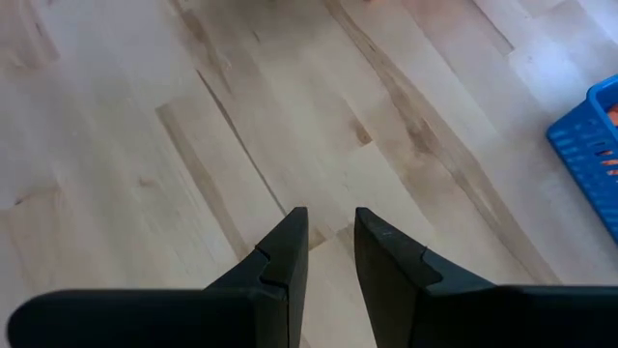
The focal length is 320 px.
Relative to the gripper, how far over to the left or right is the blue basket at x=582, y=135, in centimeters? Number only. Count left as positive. -17.4
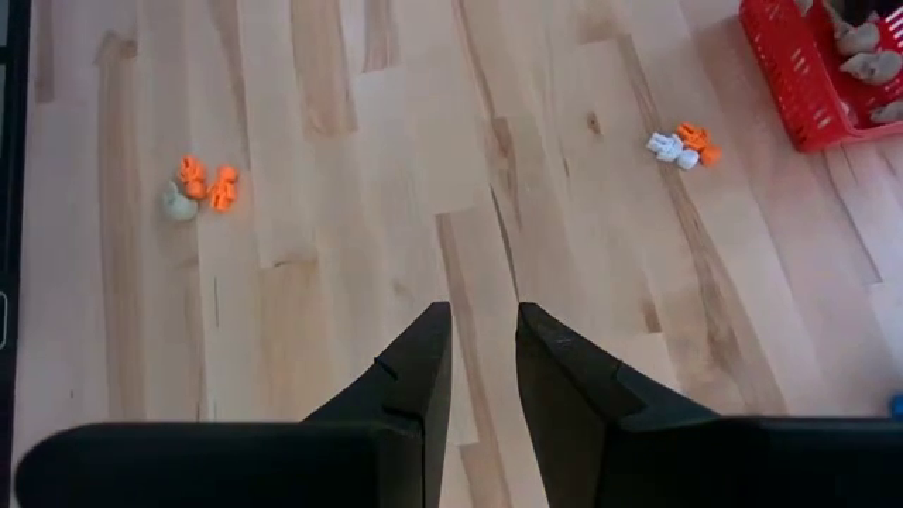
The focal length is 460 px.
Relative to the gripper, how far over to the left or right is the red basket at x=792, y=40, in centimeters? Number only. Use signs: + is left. -20.9
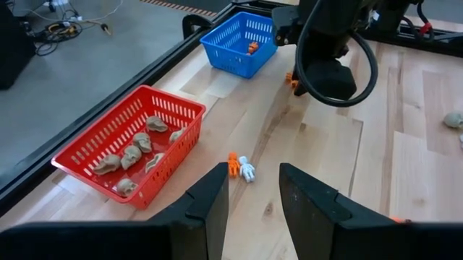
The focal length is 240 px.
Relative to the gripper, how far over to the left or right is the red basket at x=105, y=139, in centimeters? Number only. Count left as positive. +17.9
